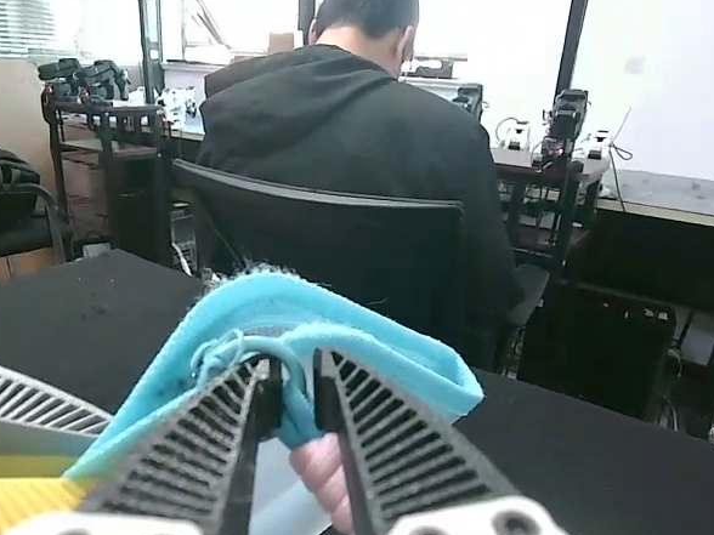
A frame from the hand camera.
Seen from the camera, of the point at <474, 476> and the point at <38, 124> the further one is the point at <38, 124>.
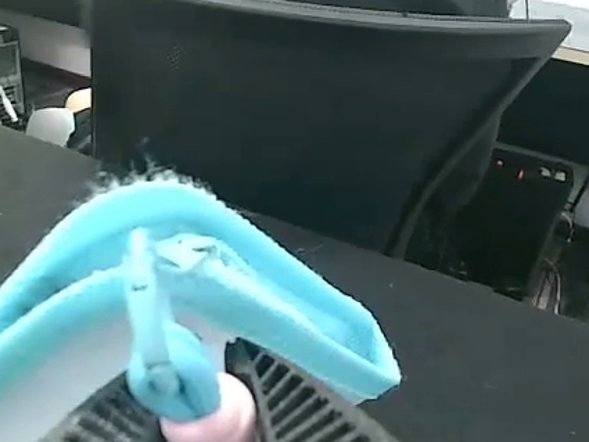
Seen from the camera, of the point at <262, 396> and the point at <379, 276> the further one is the point at <379, 276>.
